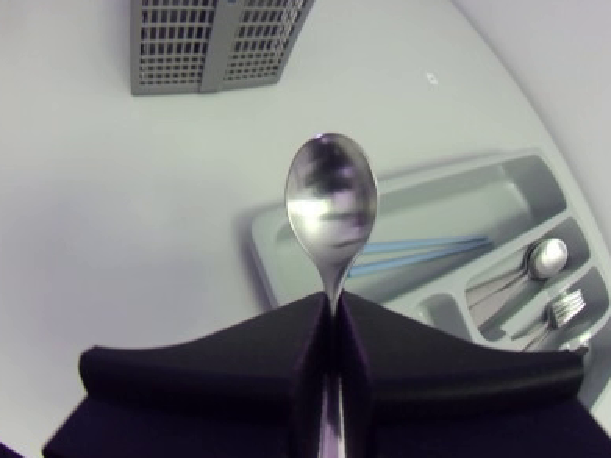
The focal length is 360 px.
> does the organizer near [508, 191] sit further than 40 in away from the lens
no
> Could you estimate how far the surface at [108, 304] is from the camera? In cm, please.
20.3
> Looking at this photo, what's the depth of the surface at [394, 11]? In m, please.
0.489
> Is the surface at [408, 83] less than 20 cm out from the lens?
no
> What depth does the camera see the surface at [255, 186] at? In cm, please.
27.4
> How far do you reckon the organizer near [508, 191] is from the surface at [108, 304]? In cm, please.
42.7
